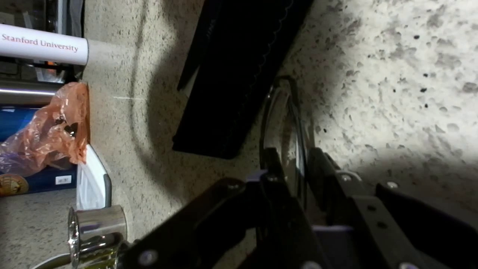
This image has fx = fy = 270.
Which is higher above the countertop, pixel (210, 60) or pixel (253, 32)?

pixel (210, 60)

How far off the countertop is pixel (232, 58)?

1.6in

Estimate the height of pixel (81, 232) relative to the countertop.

3.0in

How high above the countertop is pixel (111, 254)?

1.1in

